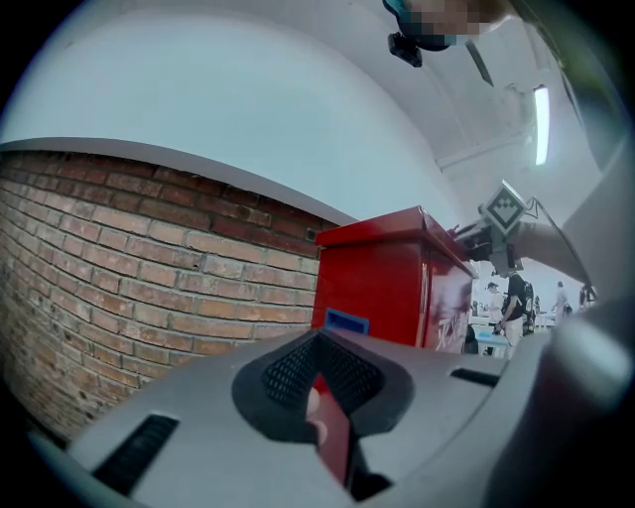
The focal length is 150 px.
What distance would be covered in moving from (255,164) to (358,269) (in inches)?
12.96

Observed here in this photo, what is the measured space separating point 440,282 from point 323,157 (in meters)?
0.439

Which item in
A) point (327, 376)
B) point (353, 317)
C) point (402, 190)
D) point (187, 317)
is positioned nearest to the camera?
point (327, 376)

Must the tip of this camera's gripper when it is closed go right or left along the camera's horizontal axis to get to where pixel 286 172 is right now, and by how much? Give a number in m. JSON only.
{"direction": "left", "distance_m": 0.087}

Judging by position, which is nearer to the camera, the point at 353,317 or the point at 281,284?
the point at 353,317

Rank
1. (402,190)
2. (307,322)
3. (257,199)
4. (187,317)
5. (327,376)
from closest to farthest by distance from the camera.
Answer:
(327,376) → (187,317) → (257,199) → (307,322) → (402,190)

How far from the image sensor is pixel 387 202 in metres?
0.568

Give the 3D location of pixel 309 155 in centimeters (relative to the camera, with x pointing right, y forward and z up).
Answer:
(-2.3, 38.3, 28.3)

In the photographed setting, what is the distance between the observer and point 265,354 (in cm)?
6.9

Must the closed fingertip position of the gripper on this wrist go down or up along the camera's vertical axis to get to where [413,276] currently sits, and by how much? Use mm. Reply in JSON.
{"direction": "up", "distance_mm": 30}

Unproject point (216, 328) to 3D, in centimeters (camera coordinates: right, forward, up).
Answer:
(-28.3, 35.0, -21.3)

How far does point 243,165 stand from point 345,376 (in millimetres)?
403

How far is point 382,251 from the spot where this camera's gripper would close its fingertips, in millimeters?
108

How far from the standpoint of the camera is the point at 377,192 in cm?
53.5

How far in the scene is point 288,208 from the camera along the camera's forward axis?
1.649 feet

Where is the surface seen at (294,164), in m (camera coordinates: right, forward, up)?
(-0.061, 0.360, 0.238)

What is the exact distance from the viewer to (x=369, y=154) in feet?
1.749

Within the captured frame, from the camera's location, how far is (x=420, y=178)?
2.702ft

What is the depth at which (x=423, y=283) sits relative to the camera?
0.425ft

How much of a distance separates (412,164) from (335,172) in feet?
2.394

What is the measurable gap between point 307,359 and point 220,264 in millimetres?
394

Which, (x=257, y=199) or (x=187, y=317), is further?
(x=257, y=199)

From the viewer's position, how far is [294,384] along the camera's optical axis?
7.5 cm

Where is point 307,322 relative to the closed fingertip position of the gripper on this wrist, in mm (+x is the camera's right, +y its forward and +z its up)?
(-44, 395, -194)

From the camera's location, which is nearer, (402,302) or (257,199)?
(402,302)

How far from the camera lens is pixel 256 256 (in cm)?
43.6

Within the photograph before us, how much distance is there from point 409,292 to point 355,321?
0.254 feet
